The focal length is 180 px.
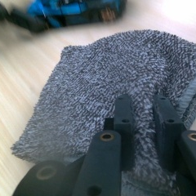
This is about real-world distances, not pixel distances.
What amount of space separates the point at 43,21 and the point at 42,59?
5.0 cm

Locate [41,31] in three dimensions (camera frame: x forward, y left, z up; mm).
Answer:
(251, 75, 89)

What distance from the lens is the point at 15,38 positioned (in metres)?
0.273

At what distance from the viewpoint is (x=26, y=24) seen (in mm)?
244

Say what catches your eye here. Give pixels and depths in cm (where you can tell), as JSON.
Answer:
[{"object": "cloth", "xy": [99, 73]}, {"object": "car", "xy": [74, 10], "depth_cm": 22.3}]

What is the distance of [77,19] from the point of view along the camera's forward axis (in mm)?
231

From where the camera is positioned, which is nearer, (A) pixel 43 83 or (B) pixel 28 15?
(A) pixel 43 83

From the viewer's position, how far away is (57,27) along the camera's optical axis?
25.9 centimetres

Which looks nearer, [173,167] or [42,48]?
[173,167]

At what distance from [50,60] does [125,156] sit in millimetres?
185

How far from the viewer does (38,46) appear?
249 millimetres

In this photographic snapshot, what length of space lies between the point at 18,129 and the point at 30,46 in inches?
4.70

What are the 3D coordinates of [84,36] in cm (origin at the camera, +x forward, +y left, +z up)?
(23.5, 1.7, 8.0)

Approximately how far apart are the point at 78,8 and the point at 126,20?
0.062 meters

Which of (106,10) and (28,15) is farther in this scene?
(28,15)

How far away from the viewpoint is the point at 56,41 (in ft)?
0.804

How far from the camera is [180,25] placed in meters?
0.200

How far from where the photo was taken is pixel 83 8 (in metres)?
0.219
